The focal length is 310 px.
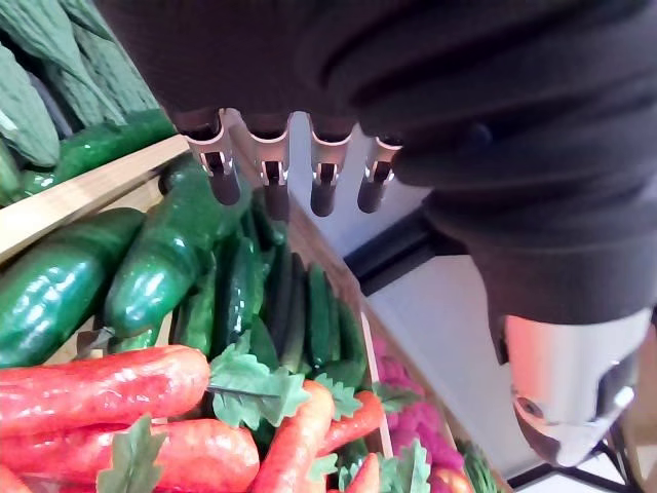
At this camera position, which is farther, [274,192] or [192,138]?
[274,192]

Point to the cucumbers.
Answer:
(165,262)

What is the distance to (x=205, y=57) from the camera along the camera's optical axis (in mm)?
67

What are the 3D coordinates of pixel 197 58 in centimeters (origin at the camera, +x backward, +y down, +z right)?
(-6.7, -4.2, -3.0)

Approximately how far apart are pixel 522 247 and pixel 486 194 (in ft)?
0.048

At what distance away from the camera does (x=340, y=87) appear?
0.066 m

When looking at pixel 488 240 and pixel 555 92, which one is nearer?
pixel 555 92

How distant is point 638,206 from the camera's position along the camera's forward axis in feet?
0.181

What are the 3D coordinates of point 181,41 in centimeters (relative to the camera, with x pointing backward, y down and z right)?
(-6.3, -4.3, -3.1)

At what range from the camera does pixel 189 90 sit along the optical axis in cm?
7.7

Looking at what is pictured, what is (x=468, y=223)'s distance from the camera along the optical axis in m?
0.070

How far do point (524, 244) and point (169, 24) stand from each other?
0.082 m

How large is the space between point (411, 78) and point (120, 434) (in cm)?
16.0

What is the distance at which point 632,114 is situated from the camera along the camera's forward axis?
0.153 feet

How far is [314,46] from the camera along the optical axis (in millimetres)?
60

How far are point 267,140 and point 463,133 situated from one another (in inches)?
3.76

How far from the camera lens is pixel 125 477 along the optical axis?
11.8cm

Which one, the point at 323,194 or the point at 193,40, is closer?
the point at 193,40
